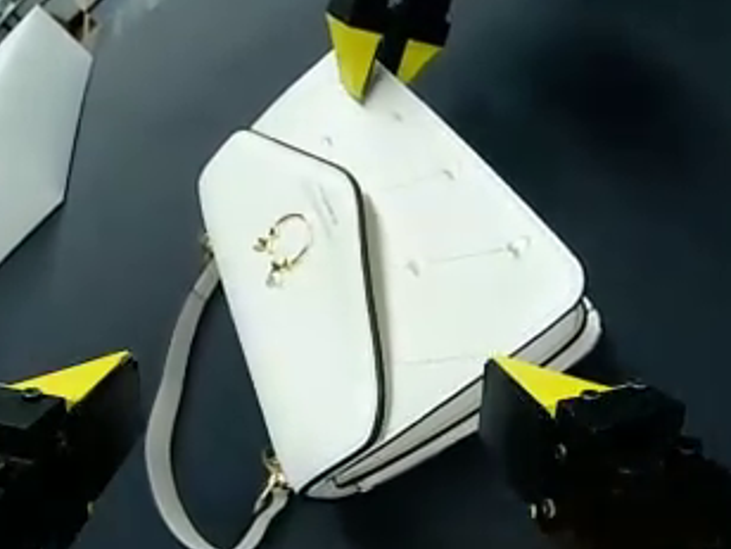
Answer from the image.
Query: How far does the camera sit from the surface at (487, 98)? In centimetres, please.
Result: Roughly 28.2 cm.
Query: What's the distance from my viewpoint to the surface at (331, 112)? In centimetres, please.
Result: Roughly 25.5 cm.
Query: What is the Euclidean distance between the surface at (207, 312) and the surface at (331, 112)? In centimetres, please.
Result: Somewhere around 15.1 cm.
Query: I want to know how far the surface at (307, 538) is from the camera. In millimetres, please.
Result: Close to 218 mm.
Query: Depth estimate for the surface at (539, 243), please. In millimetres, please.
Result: Its depth is about 169 mm.
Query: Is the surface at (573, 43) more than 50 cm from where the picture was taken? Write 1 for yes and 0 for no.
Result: 0
